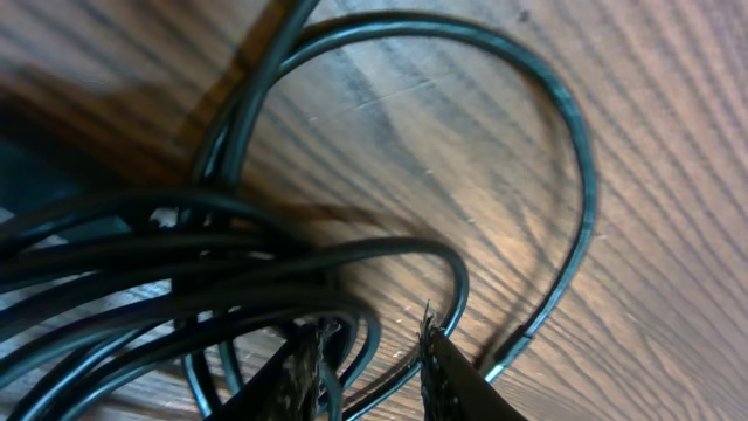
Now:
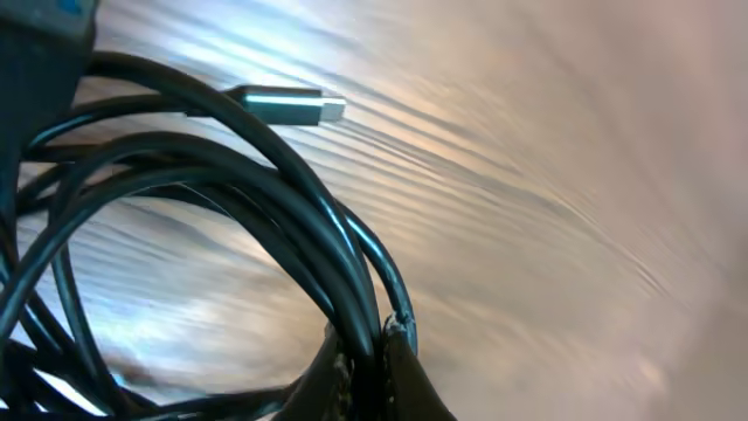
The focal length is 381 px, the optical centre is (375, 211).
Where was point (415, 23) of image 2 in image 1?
out of view
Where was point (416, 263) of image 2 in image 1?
[644, 272]
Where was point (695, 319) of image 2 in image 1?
out of view
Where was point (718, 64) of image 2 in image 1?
out of view
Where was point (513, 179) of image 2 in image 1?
out of view
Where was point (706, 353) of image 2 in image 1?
out of view
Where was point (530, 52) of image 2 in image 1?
out of view
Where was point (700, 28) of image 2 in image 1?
out of view
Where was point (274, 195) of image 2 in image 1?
moved
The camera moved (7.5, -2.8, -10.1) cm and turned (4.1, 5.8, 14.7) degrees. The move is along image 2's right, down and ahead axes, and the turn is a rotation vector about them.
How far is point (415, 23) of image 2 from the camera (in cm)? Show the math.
In image 1: out of view, so can't triangulate
Depth by eye ≈ 21.6 cm
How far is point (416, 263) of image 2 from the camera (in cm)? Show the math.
In image 1: (644, 272)
Lens distortion: small
Corrected for the turn = (644, 272) rotated by (-4.1, -5.8, -14.7) degrees = (601, 233)
Shift in x = 601 - 416 = 185 px
Pixels from centre = 601 - 375 = 226 px
Depth = (focal length × move right - pixels from centre × move ahead) / shift = (381 × 7.5 - 226 × (-10.1)) / 185 = (2857.5 - (-2282.6)) / 185 = 5140.1 / 185 = 27.8 cm
